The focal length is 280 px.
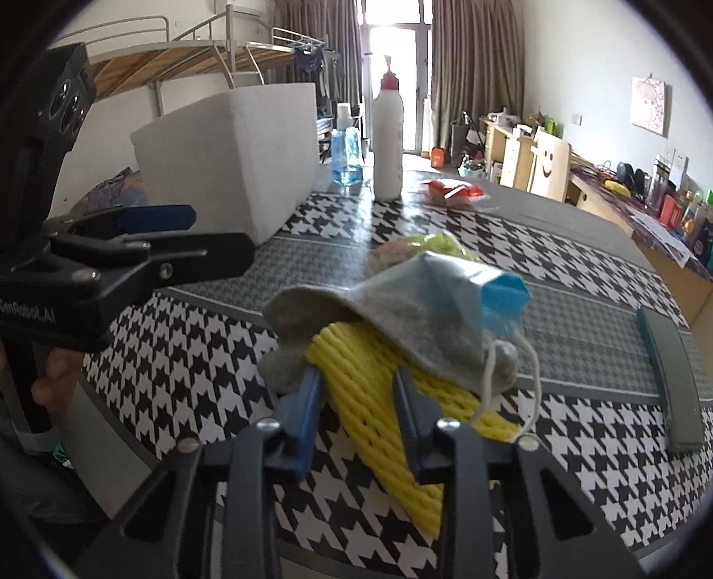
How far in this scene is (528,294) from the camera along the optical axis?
0.336 ft

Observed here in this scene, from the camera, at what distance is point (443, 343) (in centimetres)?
13.7

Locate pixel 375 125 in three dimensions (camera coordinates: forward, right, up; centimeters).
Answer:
(27.5, 2.2, 21.1)

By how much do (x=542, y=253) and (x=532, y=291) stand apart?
82mm

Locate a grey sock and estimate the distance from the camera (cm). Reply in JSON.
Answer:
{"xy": [392, 321], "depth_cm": 14.4}

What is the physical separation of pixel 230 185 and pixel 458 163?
3.241m

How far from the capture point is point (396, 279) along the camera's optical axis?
0.543 ft

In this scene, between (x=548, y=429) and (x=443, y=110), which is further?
(x=443, y=110)

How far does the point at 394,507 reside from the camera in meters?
0.099

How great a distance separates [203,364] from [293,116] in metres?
0.266

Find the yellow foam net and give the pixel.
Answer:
(370, 379)

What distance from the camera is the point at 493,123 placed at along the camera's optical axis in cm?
192.1

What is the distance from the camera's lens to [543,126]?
5.585 ft

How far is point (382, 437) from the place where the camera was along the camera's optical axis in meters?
0.099

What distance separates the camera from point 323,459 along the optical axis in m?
0.118

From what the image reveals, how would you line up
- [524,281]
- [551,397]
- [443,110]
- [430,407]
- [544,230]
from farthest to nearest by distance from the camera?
[443,110] → [544,230] → [524,281] → [551,397] → [430,407]

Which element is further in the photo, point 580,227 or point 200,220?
point 580,227

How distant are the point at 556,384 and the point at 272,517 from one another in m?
0.175

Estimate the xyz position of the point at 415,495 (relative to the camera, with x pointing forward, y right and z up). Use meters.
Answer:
(0.086, 0.023, -0.075)
